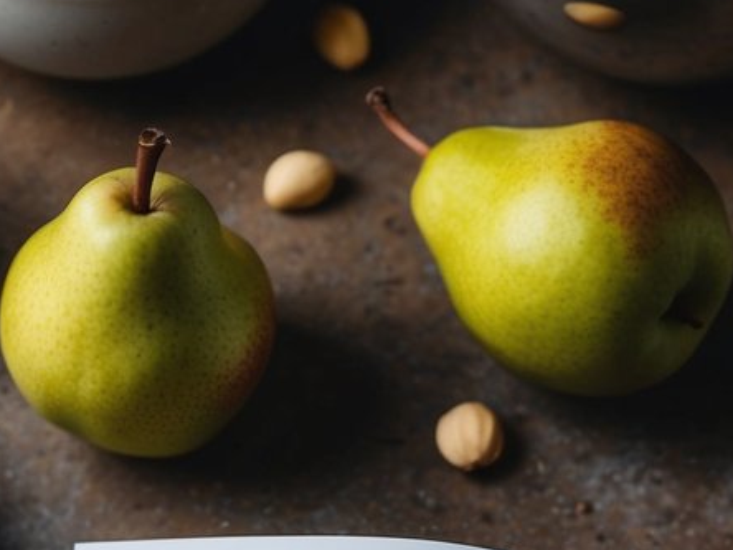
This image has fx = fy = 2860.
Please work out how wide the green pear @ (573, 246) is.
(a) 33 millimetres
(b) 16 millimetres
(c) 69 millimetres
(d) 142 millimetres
(c) 69 millimetres
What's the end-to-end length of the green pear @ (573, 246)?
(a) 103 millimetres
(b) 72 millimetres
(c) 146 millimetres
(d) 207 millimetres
(a) 103 millimetres
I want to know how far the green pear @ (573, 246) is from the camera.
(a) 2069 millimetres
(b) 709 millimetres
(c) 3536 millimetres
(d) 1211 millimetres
(b) 709 millimetres
